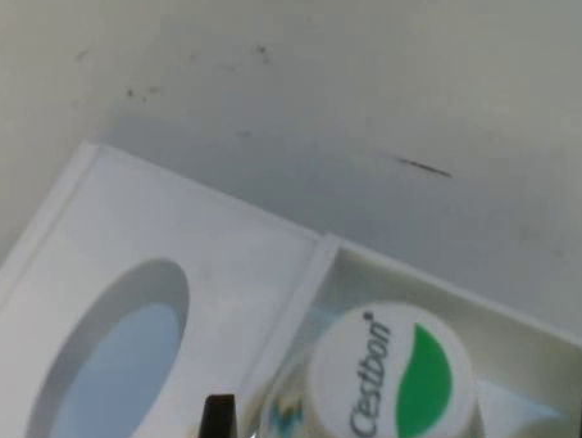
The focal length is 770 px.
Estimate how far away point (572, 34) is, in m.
0.40
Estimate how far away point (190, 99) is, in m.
0.40
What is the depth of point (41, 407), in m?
0.28
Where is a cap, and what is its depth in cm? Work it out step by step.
Location: (389, 378)
Opposite edges: (307, 384), (474, 384)
Size in the image = 474 − 307 = 167 px
Actual size ≈ 3.2 cm
Distance = focal length × actual size ÷ size in the image = 770 × 3.2 ÷ 167 = 14.8 cm
